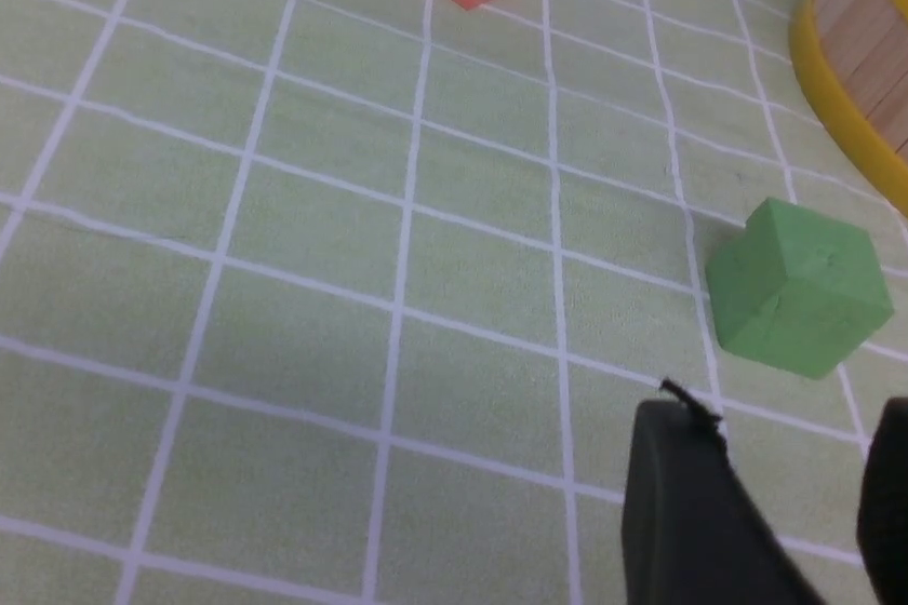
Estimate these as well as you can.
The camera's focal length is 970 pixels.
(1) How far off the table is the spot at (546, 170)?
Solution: It's 0.0 inches up.
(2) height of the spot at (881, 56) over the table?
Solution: It's 1.3 inches up.
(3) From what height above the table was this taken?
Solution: It's 7.6 inches up.
